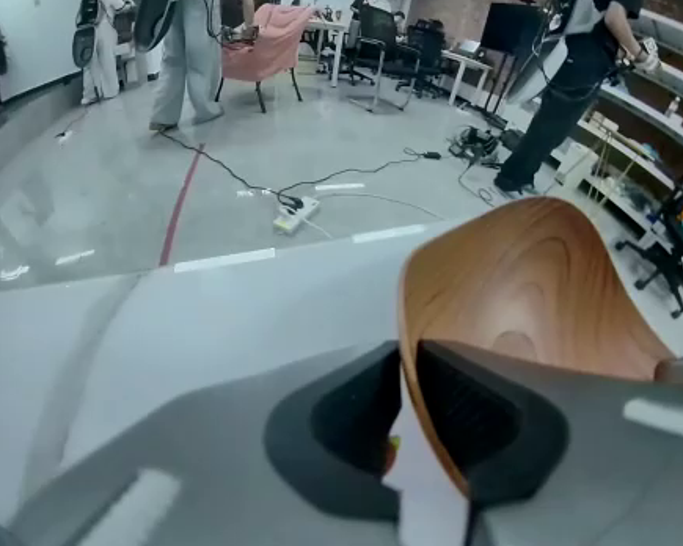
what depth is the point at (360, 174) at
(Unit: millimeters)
1131 millimetres
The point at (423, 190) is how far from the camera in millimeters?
1095 millimetres
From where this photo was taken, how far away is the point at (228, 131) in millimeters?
1348 millimetres
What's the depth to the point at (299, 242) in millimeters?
838 millimetres
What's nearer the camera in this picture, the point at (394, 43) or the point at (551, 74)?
the point at (551, 74)
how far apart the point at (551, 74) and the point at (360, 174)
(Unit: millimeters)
1090 millimetres
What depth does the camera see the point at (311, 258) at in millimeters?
252 millimetres
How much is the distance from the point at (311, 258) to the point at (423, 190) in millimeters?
1030 millimetres
